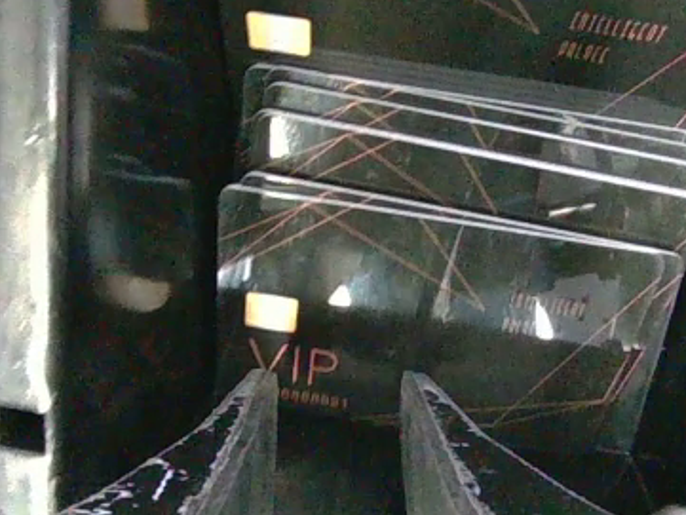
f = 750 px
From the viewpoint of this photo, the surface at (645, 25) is 5.6 in away.
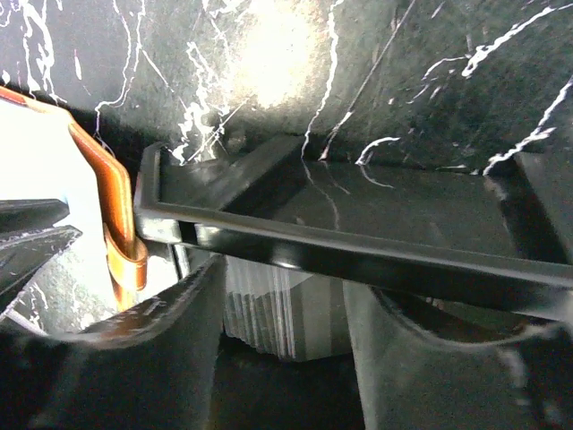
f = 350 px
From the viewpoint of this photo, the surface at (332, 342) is 6.9 in away.
